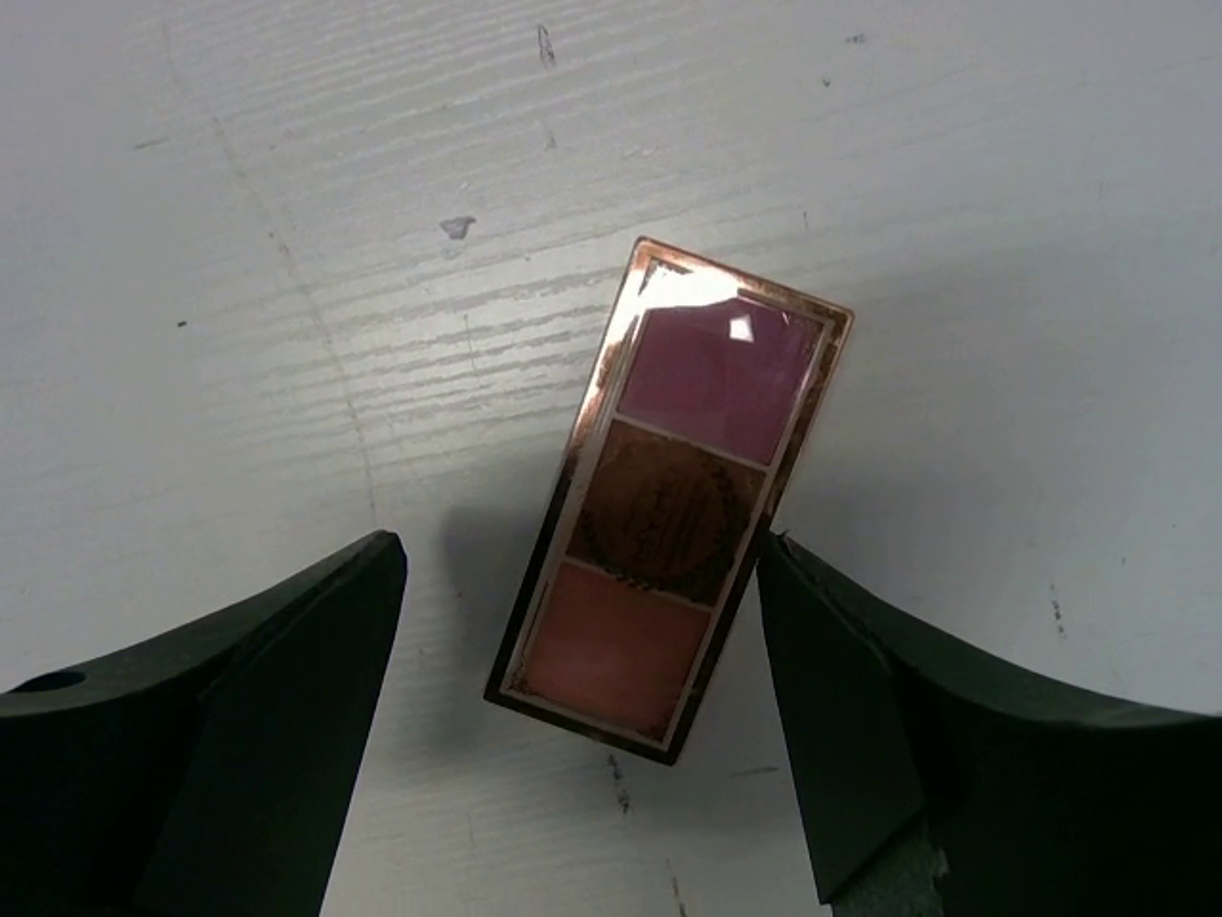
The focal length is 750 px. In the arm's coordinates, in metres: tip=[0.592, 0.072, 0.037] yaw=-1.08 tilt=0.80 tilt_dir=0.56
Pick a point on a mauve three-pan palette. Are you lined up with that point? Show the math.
Mauve three-pan palette: at (673, 499)
Where the gripper would land if lowered vertically: (586, 541)
Gap right in the image ≈ 0.018 m
Gap up in the image ≈ 0.010 m
Image right, in the arm's axes = (cos(yaw), sin(yaw)) = (cos(-1.08), sin(-1.08)) = (0.471, -0.882)
Image up, in the arm's axes = (-sin(yaw), cos(yaw)) = (0.882, 0.471)
Move = gap right · image right + gap up · image up = 0.018 · (0.471, -0.882) + 0.010 · (0.882, 0.471) = (0.017, -0.011) m
New position = tip + move = (0.592, 0.072) + (0.017, -0.011) = (0.609, 0.061) m
Length of the move = √(0.017² + (-0.011)²) = 0.02025 m
Lined up (within 0.02 m)? 0.02025 ≥ 0.02, so no
